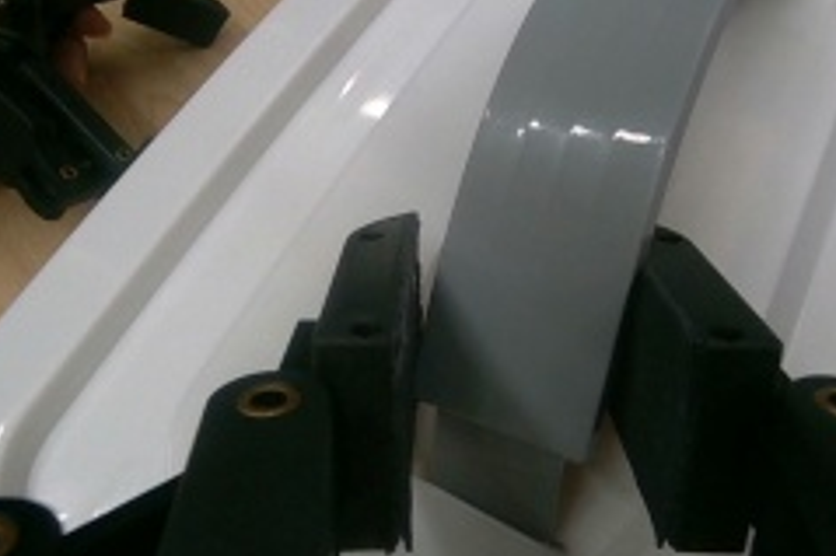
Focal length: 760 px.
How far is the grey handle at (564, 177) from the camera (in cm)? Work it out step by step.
True size ≈ 2.3 cm
Edge pixels: (477, 139), (656, 218)
Apparent size = √((656 - 477)² + (218 - 139)²) = 196 px
Distance from the camera = focal length · true size / apparent size = 760 · 2.3 / 196 = 8.9 cm
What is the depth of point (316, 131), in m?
0.17
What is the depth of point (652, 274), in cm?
8.4
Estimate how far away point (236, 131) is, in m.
0.17
